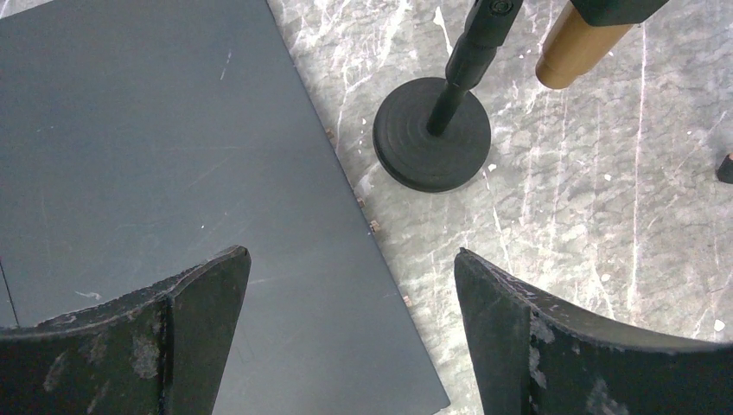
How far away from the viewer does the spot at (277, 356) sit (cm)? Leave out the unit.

27.7

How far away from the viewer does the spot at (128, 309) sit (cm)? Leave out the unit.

8.2

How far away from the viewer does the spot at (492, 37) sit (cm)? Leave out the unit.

19.6

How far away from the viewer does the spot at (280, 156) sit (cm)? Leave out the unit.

30.3

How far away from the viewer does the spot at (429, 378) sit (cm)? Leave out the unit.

27.6

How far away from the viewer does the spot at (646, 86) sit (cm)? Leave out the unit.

37.1

